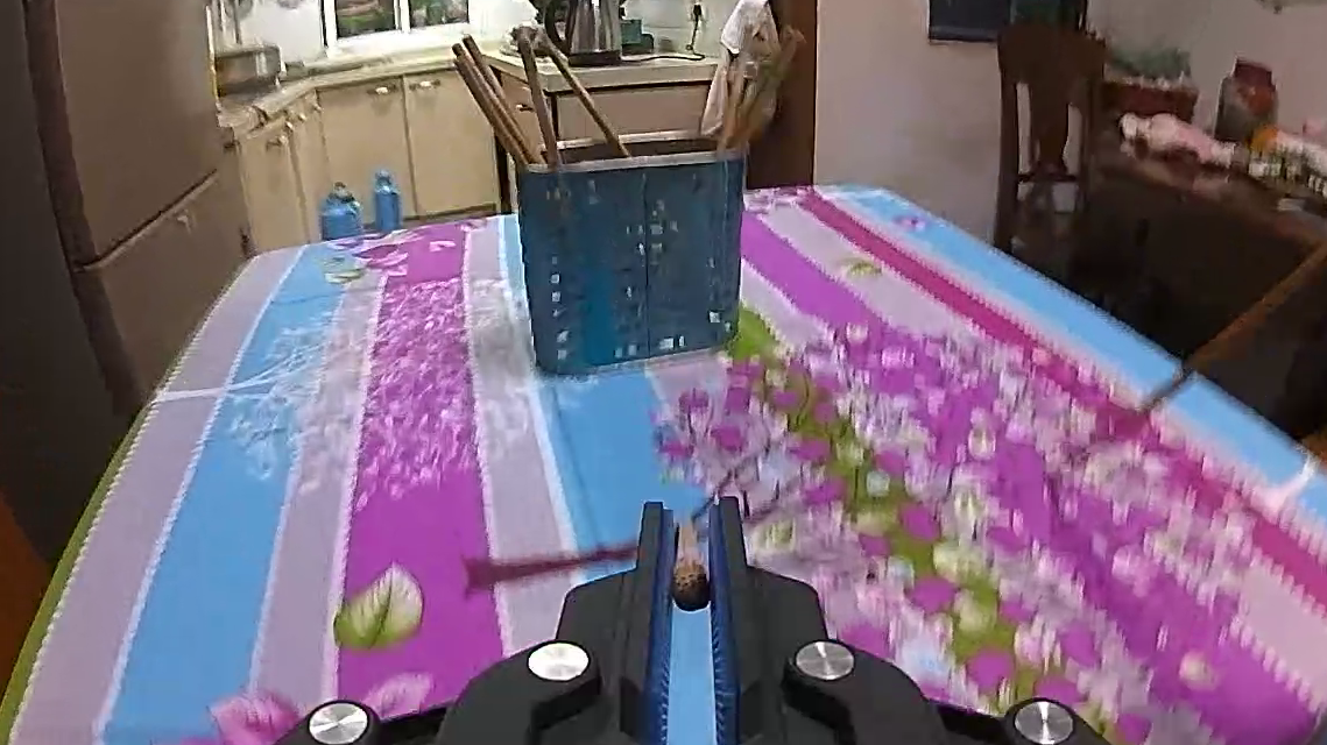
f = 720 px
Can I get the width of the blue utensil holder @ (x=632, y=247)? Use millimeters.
approximately 141 mm

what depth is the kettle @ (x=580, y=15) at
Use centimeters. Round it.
approximately 181 cm

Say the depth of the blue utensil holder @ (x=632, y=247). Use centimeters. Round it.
approximately 45 cm

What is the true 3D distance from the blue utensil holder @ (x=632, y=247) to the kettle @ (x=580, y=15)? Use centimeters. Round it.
approximately 160 cm

